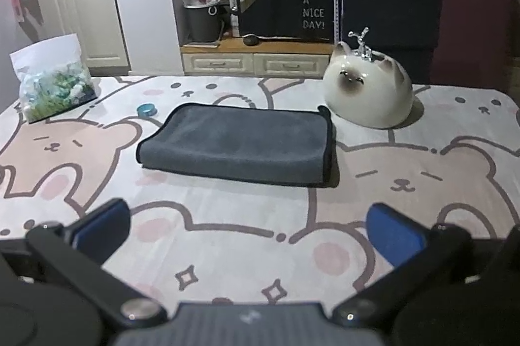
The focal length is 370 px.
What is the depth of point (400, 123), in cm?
62.4
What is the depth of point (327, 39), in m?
2.292
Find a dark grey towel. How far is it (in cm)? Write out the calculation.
Location: (223, 142)
Edge pixels: (141, 142), (334, 146)
Apparent span = √((334 − 141)² + (146 − 142)²) = 193 px
Actual span ≈ 30.8 cm
Distance = focal length × actual span ÷ apparent span = 370 × 30.8 ÷ 193 = 59.0 cm
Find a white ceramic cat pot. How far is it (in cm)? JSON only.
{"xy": [368, 89], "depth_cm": 59.2}
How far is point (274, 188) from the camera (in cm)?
51.5
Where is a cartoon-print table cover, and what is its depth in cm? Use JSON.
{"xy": [470, 164], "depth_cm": 50.9}
